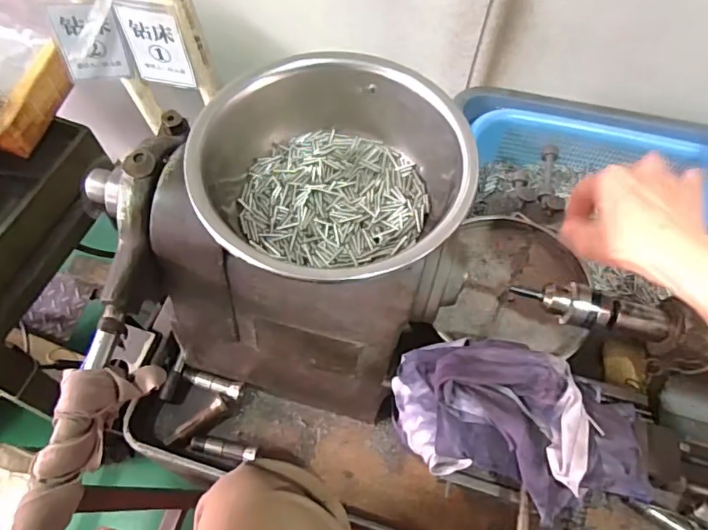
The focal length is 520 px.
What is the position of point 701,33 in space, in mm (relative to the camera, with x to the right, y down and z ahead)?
(414, -278, 659)

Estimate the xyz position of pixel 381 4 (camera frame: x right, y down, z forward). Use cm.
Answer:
(3.6, -35.7, 73.1)

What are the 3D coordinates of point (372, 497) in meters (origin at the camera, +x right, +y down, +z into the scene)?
(0.018, 0.247, 0.553)

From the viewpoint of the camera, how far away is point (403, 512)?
545 mm

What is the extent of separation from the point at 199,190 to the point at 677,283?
295 millimetres

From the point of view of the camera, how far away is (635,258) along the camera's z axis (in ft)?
1.127

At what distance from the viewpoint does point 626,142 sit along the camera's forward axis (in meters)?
0.648

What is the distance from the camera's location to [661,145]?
63.6 cm

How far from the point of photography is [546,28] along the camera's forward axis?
0.711 metres

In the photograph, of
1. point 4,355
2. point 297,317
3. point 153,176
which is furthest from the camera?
point 4,355

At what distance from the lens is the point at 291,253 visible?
35.8cm

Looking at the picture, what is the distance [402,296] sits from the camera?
15.15 inches

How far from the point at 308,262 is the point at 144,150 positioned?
0.169 m

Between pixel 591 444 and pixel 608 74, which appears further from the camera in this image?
pixel 608 74

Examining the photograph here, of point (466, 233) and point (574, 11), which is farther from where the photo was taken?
point (574, 11)

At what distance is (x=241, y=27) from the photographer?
2.622 feet

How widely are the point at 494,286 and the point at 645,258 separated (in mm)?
156

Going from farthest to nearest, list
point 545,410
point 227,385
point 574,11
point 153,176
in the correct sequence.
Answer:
point 574,11, point 227,385, point 153,176, point 545,410

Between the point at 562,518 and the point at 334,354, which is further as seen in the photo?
the point at 562,518

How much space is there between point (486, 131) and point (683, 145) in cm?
22.6

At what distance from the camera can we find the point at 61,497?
337mm

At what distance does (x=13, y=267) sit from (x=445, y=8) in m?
0.684

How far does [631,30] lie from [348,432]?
608mm
